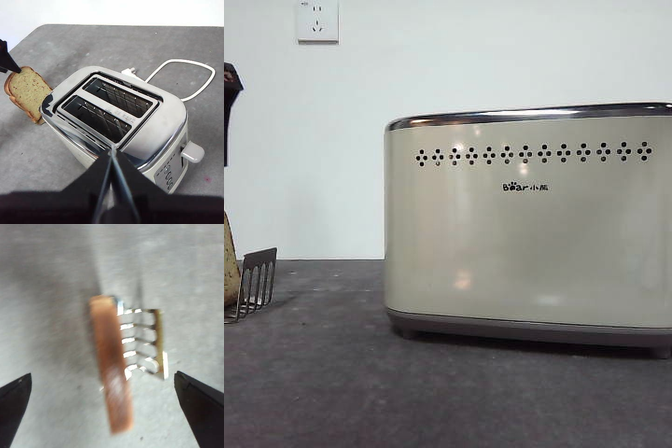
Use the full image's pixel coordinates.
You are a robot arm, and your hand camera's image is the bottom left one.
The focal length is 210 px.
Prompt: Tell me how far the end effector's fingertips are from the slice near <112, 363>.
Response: 2.2 centimeters from the fingertips.

